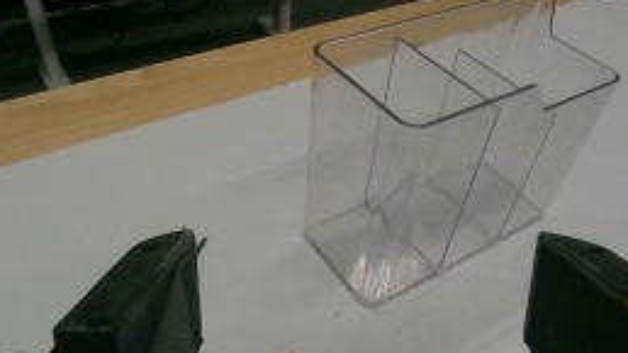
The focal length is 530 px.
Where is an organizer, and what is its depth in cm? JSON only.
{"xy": [429, 96], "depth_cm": 21.4}
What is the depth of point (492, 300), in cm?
25.3
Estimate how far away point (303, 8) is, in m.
2.003
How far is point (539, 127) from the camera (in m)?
0.214
